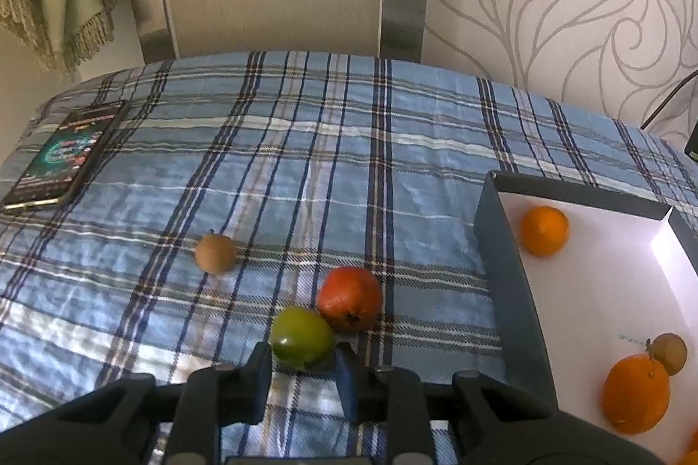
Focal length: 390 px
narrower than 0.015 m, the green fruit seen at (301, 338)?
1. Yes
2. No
2.

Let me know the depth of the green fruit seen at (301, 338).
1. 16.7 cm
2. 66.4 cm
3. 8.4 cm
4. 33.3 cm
1.

